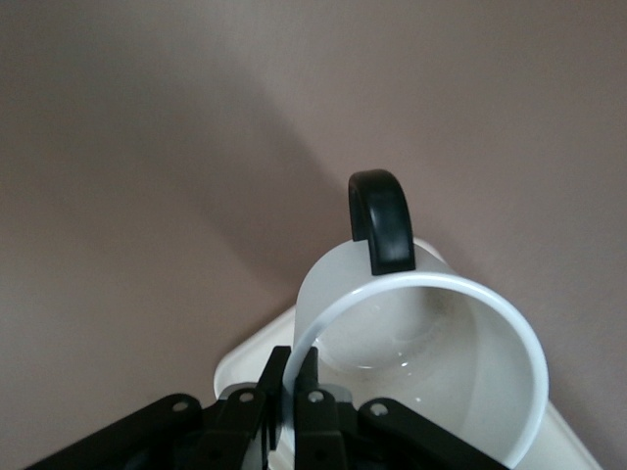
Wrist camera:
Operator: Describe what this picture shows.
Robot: A black gripper is holding the rim of an empty white mug with a black handle, which is tilted over a white object on a plain surface.
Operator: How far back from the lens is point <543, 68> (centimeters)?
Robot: 27.8 centimeters
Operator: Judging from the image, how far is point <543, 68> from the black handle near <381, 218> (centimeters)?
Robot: 24.3 centimeters
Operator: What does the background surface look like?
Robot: It is a plain, dull brownish-grey surface with soft shadows on it.
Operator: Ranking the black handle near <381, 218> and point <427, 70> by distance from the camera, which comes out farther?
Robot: point <427, 70>
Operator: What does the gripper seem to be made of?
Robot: Black plastic or metal, with metal screws
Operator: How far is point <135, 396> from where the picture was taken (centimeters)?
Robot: 34.0 centimeters
